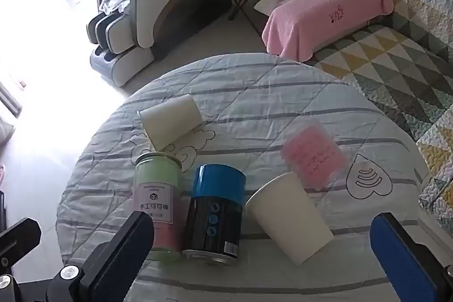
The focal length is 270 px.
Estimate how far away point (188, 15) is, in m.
1.781
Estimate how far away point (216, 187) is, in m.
0.310
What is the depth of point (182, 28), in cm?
181.1
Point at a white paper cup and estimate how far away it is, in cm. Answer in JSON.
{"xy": [280, 207], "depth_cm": 28.4}
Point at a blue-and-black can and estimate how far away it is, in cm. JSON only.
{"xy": [211, 235], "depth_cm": 27.7}
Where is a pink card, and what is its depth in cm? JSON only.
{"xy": [312, 153], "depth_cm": 32.4}
